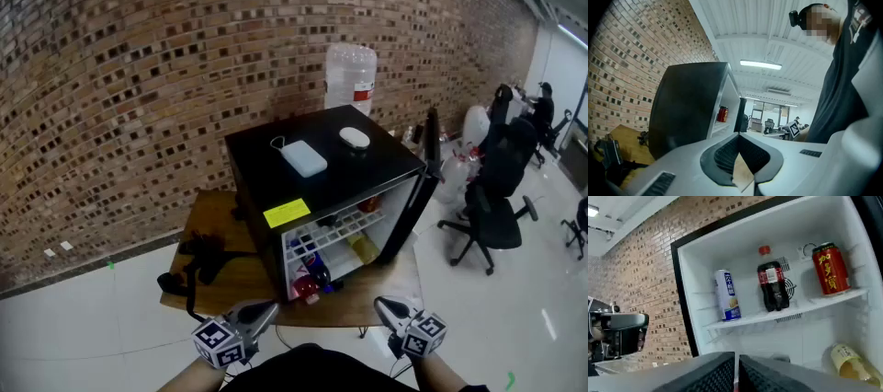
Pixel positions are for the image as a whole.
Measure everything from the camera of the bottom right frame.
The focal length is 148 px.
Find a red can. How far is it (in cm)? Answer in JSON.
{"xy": [829, 270], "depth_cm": 31.7}
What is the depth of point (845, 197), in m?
0.243
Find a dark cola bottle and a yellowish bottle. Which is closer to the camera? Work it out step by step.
Dark cola bottle: at (770, 286), depth ≈ 37.5 cm
Yellowish bottle: at (851, 363), depth ≈ 27.2 cm
Depths: 27.2 < 37.5
Closer to the camera: yellowish bottle
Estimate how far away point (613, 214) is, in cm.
211.5
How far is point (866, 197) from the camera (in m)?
0.199
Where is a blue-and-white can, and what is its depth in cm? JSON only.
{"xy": [728, 294], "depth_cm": 40.9}
